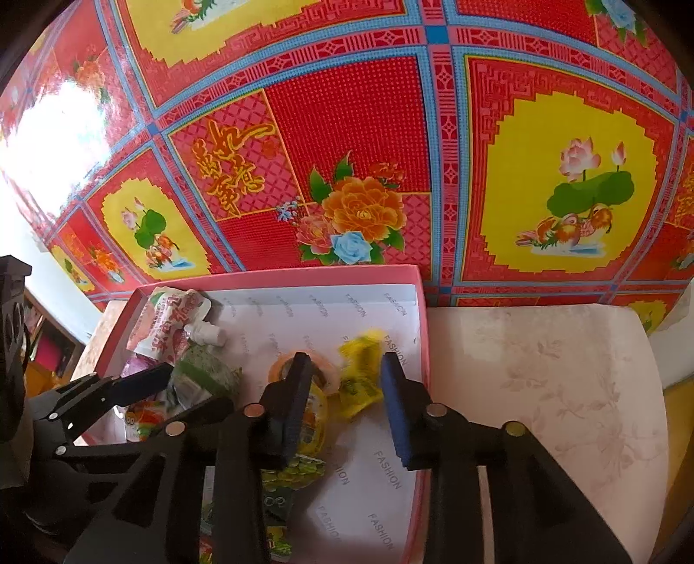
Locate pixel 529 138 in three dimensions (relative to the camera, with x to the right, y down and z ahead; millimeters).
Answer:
(77, -64, 79)

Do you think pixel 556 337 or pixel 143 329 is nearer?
pixel 556 337

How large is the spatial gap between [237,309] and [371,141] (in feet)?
0.538

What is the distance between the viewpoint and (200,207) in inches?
5.64

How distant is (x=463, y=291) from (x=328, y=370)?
0.325 ft

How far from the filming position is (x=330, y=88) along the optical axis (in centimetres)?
8.4

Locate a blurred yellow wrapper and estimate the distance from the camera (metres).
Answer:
(360, 378), 0.133 metres

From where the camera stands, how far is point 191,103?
0.295 feet

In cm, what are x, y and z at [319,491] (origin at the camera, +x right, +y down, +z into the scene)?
(-1.5, 10.5, 10.9)

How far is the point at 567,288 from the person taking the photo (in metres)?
0.139

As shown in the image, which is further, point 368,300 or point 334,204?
point 368,300

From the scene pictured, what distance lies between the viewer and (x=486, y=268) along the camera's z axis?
5.67 inches

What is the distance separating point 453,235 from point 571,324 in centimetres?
10.8

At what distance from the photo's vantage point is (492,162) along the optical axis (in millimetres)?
94

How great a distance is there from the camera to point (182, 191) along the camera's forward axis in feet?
0.441

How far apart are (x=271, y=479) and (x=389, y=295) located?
0.421 feet

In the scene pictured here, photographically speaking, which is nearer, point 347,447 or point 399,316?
point 347,447

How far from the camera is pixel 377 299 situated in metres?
0.176
